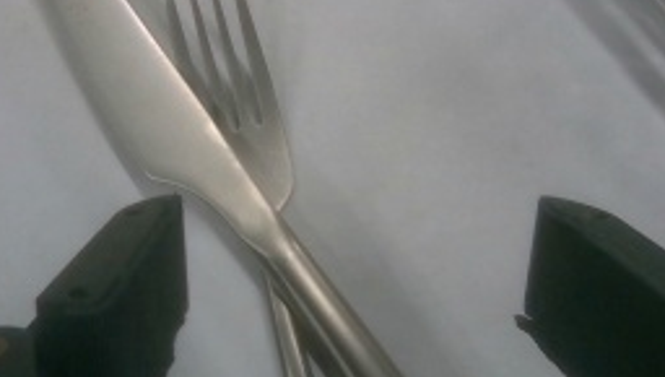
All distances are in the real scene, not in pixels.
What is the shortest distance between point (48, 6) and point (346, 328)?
121mm

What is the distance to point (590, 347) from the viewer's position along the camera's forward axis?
0.281ft

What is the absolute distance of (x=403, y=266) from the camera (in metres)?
0.147

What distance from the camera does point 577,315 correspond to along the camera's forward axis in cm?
8.9

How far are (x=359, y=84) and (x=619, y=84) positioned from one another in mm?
73

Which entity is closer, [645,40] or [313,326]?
[313,326]

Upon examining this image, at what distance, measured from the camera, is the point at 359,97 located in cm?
15.6

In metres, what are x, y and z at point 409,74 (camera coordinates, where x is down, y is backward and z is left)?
(-0.032, -0.159, -0.021)

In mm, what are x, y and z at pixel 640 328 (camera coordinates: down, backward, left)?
(18, -75, -40)

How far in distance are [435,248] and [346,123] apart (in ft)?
0.134

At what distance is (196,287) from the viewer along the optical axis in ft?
0.467

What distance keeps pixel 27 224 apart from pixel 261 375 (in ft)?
0.236

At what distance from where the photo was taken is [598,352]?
8.4 cm

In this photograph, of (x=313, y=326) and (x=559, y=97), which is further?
(x=559, y=97)

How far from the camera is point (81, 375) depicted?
0.215 ft

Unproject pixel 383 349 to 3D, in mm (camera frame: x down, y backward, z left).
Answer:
(40, -141, -12)

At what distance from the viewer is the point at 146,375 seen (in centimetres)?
7.9

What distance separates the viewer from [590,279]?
85 millimetres

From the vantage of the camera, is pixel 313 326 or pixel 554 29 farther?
pixel 554 29

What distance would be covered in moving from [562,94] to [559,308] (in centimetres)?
8.6

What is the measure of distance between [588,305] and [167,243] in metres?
0.066
